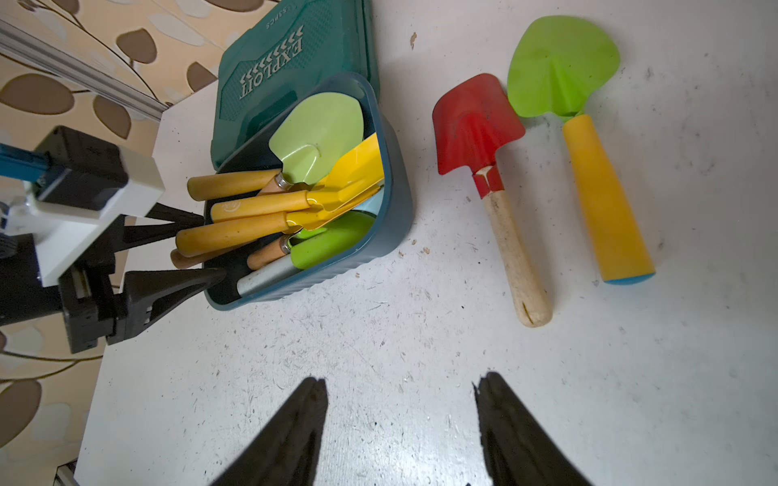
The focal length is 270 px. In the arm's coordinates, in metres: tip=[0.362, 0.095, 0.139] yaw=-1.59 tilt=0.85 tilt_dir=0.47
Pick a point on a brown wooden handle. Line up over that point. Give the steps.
Brown wooden handle: at (531, 301)
Going straight down, the gripper lands at: (478, 352)
Offset right in the image ≈ 0.040 m
Offset up in the image ≈ 0.034 m
Image right, in the arm's axes = (cos(yaw), sin(yaw)) = (cos(-1.59), sin(-1.59)) = (-0.019, -1.000)
Image up, in the arm's axes = (-sin(yaw), cos(yaw)) = (1.000, -0.019)
Move = offset right × image right + offset up × image up = 0.040 × (-0.019, -1.000) + 0.034 × (1.000, -0.019) = (0.033, -0.041) m
Goal = tip + move = (0.362, 0.095) + (0.033, -0.041) = (0.395, 0.054) m
Length of the move = √(0.033² + (-0.041)²) = 0.053 m
Already lined up (within 0.02 m)? 0.053 ≥ 0.02, so no
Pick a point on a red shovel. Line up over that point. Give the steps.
Red shovel: at (476, 122)
Going straight down, the gripper lands at: (478, 352)
Offset right in the image ≈ 0.016 m
Offset up in the image ≈ 0.162 m
Image right, in the arm's axes = (cos(yaw), sin(yaw)) = (cos(-1.59), sin(-1.59)) = (-0.019, -1.000)
Image up, in the arm's axes = (-sin(yaw), cos(yaw)) = (1.000, -0.019)
Move = offset right × image right + offset up × image up = 0.016 × (-0.019, -1.000) + 0.162 × (1.000, -0.019) = (0.162, -0.019) m
Goal = tip + move = (0.362, 0.095) + (0.162, -0.019) = (0.524, 0.076) m
Length of the move = √(0.162² + (-0.019)²) = 0.163 m
Already lined up (within 0.02 m)? 0.163 ≥ 0.02, so no
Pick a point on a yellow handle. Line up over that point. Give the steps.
Yellow handle: at (622, 255)
Going straight down, the gripper lands at: (478, 352)
Offset right in the image ≈ 0.091 m
Offset up in the image ≈ 0.057 m
Image right, in the arm's axes = (cos(yaw), sin(yaw)) = (cos(-1.59), sin(-1.59)) = (-0.019, -1.000)
Image up, in the arm's axes = (-sin(yaw), cos(yaw)) = (1.000, -0.019)
Move = offset right × image right + offset up × image up = 0.091 × (-0.019, -1.000) + 0.057 × (1.000, -0.019) = (0.055, -0.092) m
Goal = tip + move = (0.362, 0.095) + (0.055, -0.092) = (0.417, 0.003) m
Length of the move = √(0.055² + (-0.092)²) = 0.107 m
Already lined up (within 0.02 m)? 0.107 ≥ 0.02, so no
